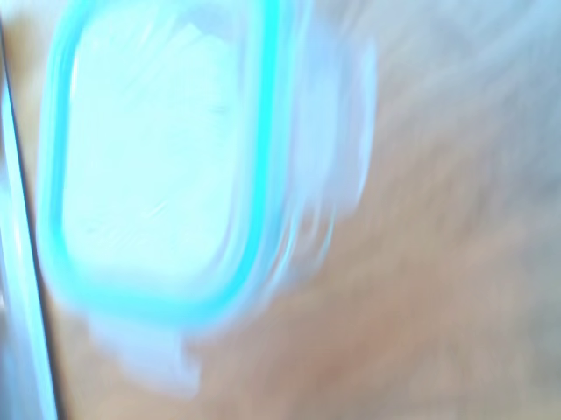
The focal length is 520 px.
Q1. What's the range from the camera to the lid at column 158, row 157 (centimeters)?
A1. Close to 27.8 centimeters.

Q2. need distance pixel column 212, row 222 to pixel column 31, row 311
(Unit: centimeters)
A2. It comes to 15.4 centimeters.

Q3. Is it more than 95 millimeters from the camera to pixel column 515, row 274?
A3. yes

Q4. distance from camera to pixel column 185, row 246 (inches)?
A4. 10.4 inches.

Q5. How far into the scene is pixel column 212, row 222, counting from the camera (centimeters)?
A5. Roughly 25.5 centimeters from the viewpoint.

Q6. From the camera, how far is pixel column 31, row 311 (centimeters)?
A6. Roughly 32.9 centimeters from the viewpoint.

